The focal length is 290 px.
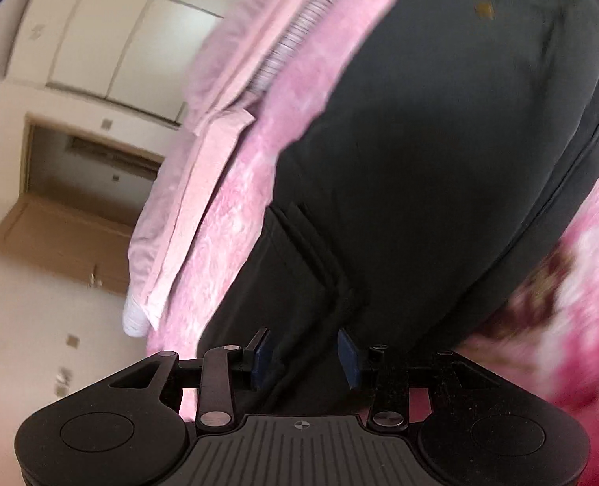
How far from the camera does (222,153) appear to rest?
715mm

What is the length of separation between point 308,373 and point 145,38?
2.33 meters

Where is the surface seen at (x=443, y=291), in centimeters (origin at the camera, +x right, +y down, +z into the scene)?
(7.8, 2.5, 14.4)

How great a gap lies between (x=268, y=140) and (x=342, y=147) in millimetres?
380

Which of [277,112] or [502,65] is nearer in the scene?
[502,65]

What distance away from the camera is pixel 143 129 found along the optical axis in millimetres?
1929

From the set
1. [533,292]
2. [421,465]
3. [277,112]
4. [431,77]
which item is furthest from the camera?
[277,112]

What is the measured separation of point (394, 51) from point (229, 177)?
598mm

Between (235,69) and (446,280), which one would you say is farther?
(235,69)

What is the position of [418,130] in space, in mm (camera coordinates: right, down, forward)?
(80, -78, 179)

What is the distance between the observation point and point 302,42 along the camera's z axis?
64.2cm

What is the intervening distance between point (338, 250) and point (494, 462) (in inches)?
7.48

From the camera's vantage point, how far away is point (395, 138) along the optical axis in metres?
0.20

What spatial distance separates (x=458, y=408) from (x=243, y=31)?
805mm

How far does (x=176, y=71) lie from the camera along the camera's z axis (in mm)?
1760

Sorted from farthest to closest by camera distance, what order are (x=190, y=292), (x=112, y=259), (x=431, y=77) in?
(x=112, y=259) → (x=190, y=292) → (x=431, y=77)

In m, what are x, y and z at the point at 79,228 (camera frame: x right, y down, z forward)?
(-1.888, -0.164, 2.026)

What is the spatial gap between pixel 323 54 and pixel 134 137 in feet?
6.64

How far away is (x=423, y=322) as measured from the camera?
0.15 metres

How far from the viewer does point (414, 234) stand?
16.9 centimetres

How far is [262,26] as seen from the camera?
0.58 metres

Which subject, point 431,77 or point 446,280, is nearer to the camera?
point 446,280

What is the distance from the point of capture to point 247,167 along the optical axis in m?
0.65
